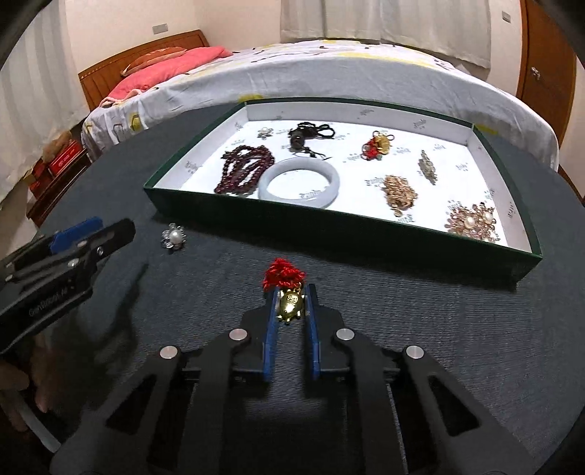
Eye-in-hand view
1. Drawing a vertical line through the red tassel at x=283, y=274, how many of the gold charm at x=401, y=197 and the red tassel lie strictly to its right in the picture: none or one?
one
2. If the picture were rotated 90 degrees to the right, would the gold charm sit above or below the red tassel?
below
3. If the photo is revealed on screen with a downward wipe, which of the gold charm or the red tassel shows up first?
the gold charm
